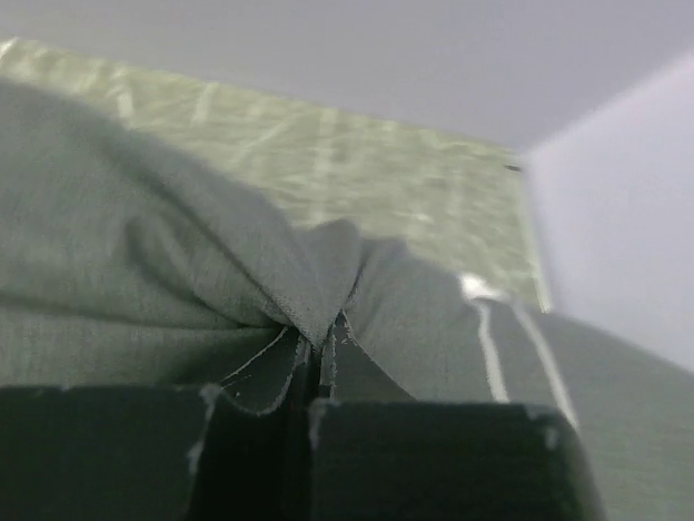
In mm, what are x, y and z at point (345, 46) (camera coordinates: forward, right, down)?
(463, -2, -229)

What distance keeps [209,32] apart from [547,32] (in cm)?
36.7

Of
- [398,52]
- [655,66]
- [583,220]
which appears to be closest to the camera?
[398,52]

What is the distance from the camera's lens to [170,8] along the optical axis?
388 millimetres

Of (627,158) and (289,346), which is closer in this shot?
(289,346)

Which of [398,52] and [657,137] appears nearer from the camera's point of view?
[398,52]

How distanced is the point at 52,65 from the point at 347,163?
31.5 cm

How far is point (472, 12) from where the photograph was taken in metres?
0.443

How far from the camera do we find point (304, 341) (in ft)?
0.354

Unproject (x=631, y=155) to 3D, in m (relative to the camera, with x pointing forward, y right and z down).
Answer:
(0.610, 0.399, -0.147)

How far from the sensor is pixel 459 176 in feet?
2.103

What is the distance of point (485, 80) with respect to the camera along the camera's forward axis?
1.814 feet

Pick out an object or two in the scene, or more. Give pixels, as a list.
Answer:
- pillowcase (156, 272)

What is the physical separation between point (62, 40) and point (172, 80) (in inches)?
3.93

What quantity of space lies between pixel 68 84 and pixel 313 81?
0.250 metres

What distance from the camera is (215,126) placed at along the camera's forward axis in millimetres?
464

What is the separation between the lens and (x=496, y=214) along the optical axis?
0.659 meters

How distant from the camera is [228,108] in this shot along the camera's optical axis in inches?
18.84
